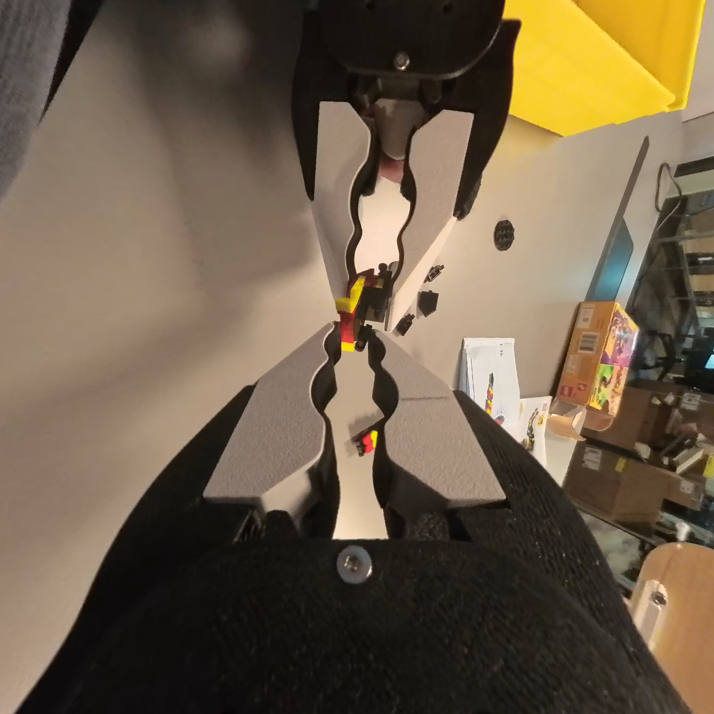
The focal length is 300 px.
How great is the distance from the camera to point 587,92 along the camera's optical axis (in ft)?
0.851

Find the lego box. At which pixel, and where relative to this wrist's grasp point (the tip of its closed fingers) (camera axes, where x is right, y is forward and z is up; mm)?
[597,359], offset (350, 283, -17)

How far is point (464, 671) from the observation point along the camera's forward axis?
0.040 metres

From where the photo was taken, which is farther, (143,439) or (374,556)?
(143,439)

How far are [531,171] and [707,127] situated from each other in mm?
3333

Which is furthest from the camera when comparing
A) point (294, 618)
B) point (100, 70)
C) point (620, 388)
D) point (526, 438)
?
point (620, 388)

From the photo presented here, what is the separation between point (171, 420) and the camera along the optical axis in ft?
0.606

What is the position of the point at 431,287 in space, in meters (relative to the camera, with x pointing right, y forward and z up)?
(0.072, 0.289, 0.067)

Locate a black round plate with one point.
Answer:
(504, 235)

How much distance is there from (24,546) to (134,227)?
0.579ft

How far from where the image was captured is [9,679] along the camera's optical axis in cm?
16.2

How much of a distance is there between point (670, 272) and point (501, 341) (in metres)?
4.364

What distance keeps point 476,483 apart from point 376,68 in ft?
0.527

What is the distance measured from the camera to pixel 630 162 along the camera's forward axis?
484mm

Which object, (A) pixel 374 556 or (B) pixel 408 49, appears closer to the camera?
(A) pixel 374 556

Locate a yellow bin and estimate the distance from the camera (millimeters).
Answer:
(579,58), 213 millimeters

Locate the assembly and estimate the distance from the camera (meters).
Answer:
(367, 295), 0.149 meters

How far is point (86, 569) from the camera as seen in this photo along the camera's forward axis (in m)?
0.173

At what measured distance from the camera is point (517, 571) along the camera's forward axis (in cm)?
4.9

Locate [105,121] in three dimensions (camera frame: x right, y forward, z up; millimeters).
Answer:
(-124, 147, 115)

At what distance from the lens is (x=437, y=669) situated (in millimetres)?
40
